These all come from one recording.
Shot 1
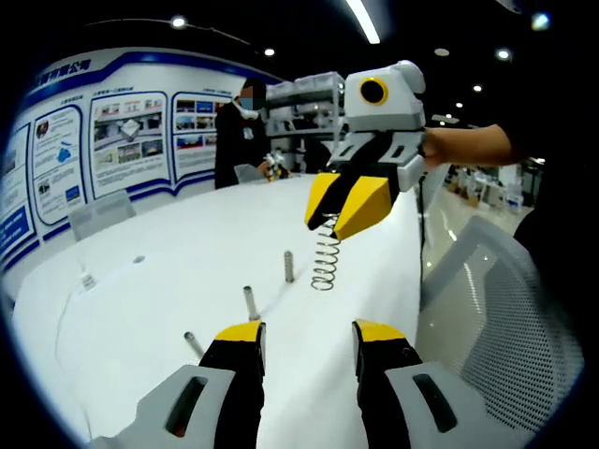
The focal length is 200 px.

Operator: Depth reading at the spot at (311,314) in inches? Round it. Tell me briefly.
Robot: 11 inches from the camera.
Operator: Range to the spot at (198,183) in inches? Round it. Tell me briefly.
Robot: Somewhere near 87 inches.
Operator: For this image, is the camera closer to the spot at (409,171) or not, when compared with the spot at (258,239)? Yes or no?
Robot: Yes.
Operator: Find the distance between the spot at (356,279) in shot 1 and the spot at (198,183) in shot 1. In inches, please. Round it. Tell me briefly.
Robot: About 97 inches apart.
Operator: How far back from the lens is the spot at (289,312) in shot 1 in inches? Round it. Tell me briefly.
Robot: Roughly 11 inches from the viewpoint.
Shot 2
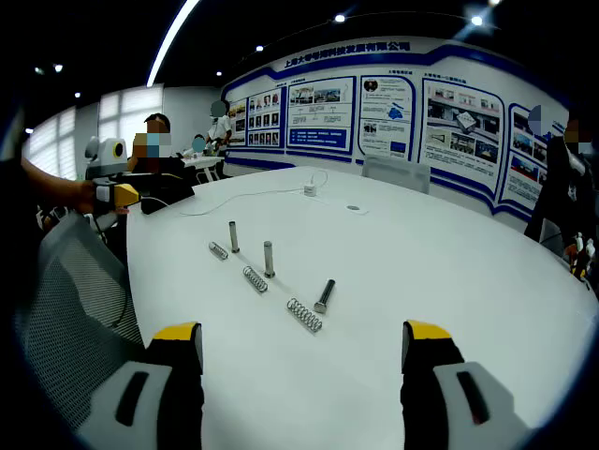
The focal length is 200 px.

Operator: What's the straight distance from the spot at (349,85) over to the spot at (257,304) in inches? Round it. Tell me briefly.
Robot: Close to 104 inches.
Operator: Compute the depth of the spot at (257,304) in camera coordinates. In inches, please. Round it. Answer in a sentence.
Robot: The depth is 10 inches.
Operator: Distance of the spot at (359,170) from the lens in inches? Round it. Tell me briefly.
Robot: About 91 inches.
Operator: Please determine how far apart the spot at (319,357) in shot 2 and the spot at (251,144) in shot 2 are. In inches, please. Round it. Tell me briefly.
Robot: Roughly 158 inches.
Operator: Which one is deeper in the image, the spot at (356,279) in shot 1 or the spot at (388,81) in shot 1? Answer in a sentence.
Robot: I'd go with the spot at (356,279) in shot 1.
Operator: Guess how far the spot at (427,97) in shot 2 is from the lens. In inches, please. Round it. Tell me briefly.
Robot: About 55 inches from the camera.
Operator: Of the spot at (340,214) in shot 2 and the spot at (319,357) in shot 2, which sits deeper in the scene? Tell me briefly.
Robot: Probably the spot at (340,214) in shot 2.
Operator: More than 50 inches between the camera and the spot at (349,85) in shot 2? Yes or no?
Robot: Yes.
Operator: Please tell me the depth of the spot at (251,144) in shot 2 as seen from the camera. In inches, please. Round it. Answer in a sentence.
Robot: I'd estimate 141 inches.
